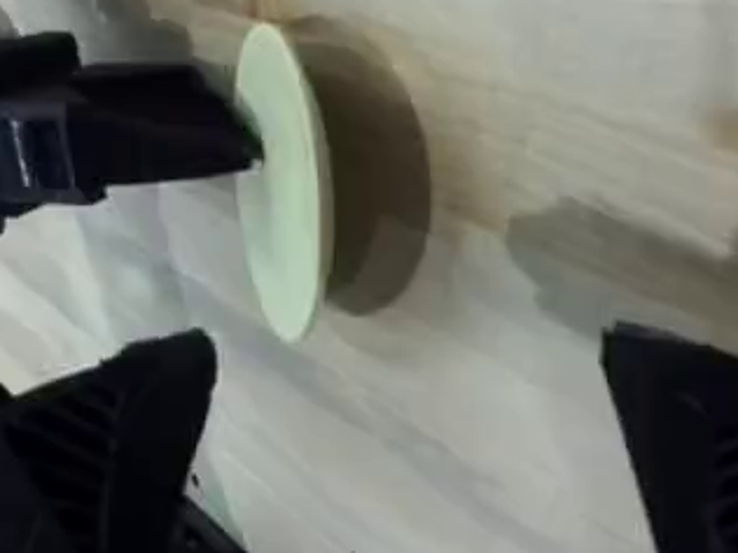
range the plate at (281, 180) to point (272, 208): 0.8 inches
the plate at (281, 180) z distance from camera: 12.7 inches
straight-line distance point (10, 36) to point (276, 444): 8.7 inches
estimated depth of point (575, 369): 10.3 inches
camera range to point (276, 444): 16.4 inches
